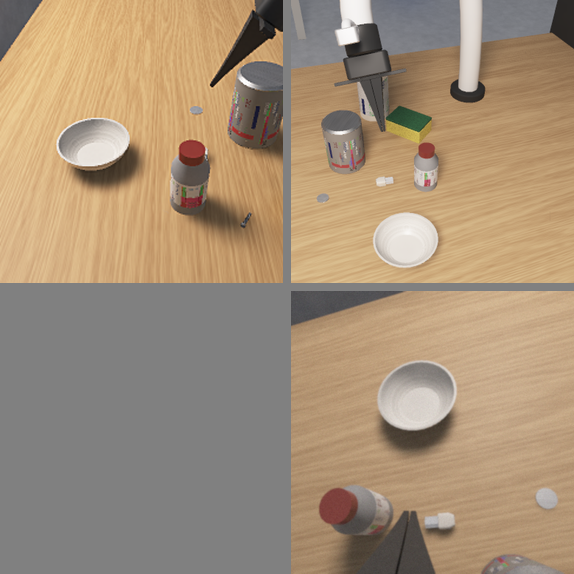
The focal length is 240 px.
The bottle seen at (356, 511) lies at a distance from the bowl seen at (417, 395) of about 0.18 m.
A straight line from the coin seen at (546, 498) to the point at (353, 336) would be 0.38 m long.
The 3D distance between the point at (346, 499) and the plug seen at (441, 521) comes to 0.11 m.
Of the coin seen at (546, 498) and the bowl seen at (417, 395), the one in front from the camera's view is the coin.
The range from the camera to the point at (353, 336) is 0.41 m.
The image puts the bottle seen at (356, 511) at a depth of 0.21 m.
